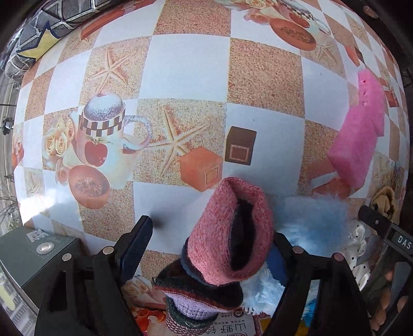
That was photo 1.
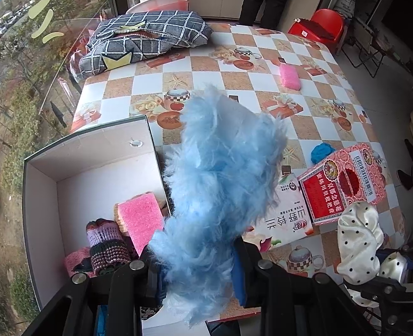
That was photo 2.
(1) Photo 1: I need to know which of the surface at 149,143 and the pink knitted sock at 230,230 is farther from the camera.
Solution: surface at 149,143
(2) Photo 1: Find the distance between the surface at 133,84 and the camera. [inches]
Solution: 3.9
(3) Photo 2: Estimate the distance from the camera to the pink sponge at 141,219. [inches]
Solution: 8.3
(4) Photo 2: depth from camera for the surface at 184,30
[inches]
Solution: 14.2
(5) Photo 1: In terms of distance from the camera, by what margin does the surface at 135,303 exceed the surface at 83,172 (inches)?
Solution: 1.3
